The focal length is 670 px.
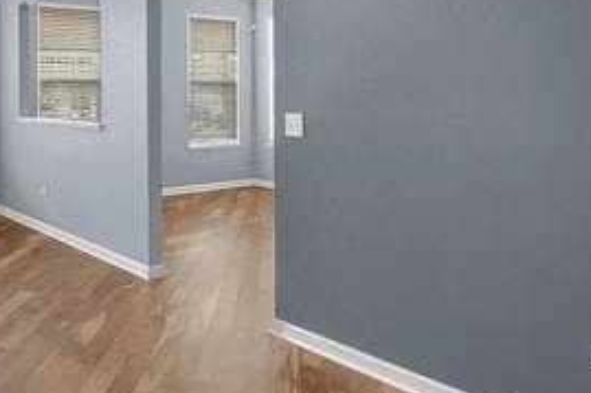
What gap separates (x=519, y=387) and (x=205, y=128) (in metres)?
6.32

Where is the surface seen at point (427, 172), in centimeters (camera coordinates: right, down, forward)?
(55, -12, 313)

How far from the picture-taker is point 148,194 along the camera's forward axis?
4719 millimetres

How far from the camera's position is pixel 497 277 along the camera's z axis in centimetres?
296

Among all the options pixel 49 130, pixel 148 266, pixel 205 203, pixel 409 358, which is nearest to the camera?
pixel 409 358

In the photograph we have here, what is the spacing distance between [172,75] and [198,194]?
4.98 ft

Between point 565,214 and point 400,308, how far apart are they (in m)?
0.88

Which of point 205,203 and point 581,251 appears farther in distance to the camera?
point 205,203

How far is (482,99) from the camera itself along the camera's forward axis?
2.91 meters

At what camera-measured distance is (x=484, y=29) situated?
112 inches

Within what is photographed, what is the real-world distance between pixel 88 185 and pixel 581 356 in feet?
12.1

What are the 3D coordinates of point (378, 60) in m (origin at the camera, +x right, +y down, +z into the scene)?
(0.38, -0.65, 3.24)

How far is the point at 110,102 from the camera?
16.3ft

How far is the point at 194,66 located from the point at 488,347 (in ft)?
20.4

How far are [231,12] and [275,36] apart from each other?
5330 mm

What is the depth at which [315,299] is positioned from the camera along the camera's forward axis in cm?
370

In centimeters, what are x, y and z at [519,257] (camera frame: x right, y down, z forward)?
(82, 21, 288)

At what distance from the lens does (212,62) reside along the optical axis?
867 centimetres

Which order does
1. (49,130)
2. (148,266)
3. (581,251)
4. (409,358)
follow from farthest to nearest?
(49,130)
(148,266)
(409,358)
(581,251)

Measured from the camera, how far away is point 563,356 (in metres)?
2.81

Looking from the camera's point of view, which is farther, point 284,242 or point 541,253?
point 284,242

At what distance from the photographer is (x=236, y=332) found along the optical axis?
3.88 m

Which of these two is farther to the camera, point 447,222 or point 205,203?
point 205,203
